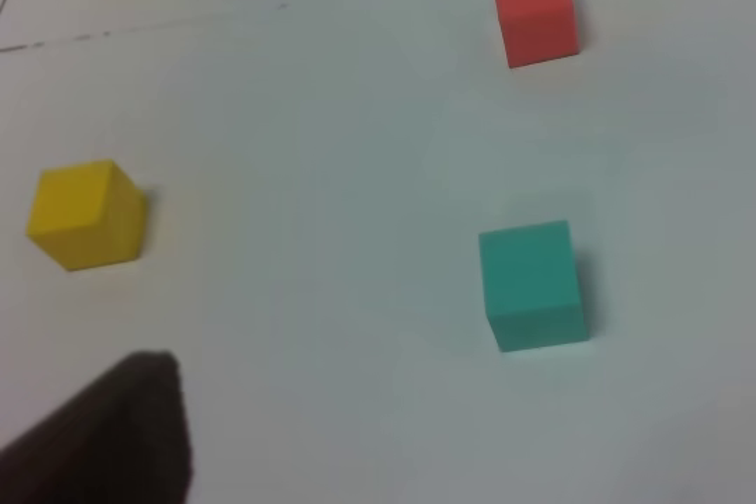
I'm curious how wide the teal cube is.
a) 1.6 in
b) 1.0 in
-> a)
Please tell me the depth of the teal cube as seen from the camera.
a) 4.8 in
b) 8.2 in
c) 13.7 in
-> c)
